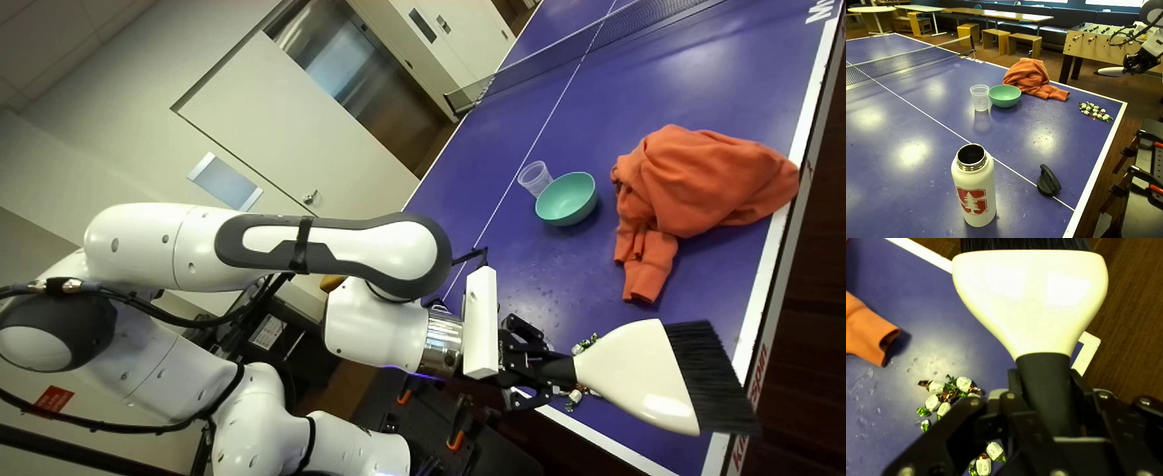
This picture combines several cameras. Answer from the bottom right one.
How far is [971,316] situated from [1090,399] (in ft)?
0.997

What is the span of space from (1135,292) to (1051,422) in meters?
1.152

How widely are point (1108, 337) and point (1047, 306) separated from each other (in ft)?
3.321

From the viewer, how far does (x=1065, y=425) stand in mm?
134

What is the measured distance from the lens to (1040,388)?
143 millimetres

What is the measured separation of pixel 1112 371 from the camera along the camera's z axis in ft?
3.507

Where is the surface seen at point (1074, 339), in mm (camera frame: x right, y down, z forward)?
(46, -11, 162)

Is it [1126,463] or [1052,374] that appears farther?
[1052,374]

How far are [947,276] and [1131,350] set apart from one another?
0.933 metres

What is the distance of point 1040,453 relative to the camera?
78 mm

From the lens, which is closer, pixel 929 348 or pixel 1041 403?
pixel 1041 403

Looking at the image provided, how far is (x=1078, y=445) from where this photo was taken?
0.306 feet

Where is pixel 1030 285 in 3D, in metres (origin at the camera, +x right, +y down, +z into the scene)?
(0.017, -0.048, 0.162)

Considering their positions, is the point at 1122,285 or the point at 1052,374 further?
the point at 1122,285

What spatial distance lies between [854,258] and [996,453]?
410mm

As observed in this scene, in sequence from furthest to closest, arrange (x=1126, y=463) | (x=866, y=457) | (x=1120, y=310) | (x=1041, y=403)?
(x=1120, y=310)
(x=866, y=457)
(x=1041, y=403)
(x=1126, y=463)

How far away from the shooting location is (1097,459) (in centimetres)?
8.7

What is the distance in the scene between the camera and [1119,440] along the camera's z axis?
0.286 feet

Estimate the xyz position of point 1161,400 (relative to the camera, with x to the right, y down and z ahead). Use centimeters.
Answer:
(66.3, 18.1, 104.6)

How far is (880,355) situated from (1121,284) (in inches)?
42.26

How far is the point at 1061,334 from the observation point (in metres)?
0.159

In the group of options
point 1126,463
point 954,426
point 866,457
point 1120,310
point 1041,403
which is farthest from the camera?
point 1120,310

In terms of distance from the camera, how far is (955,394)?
365mm
